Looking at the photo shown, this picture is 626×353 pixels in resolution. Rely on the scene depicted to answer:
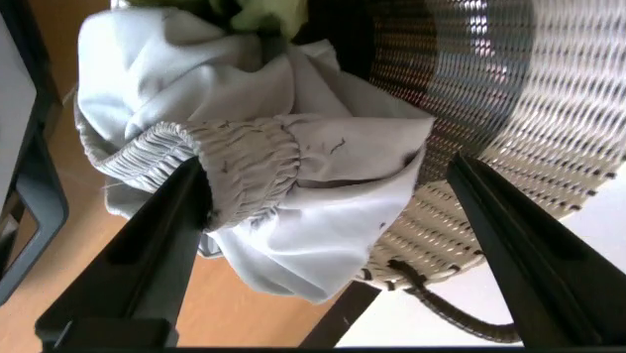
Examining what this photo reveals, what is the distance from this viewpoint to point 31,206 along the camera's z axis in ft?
1.09

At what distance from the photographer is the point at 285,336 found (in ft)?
2.83

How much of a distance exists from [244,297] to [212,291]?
0.08 m

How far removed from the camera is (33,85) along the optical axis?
293 millimetres

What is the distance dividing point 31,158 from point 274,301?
60.9 cm

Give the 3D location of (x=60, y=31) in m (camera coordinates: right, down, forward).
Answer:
(-0.332, -0.191, 0.417)

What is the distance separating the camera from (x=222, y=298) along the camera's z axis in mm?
722

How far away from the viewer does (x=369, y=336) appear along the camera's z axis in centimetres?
82.2

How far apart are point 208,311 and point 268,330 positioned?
18.8 cm

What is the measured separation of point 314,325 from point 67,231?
636mm

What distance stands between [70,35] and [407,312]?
852mm

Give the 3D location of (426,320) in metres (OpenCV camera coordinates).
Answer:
(0.265, 0.337, 0.753)

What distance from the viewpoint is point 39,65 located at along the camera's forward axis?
0.30m

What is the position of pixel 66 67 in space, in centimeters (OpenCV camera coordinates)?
(-33.7, -14.9, 43.4)

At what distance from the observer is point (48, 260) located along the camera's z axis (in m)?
0.54

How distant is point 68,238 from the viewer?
1.767ft

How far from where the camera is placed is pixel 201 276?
675mm

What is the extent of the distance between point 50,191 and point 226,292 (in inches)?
18.30
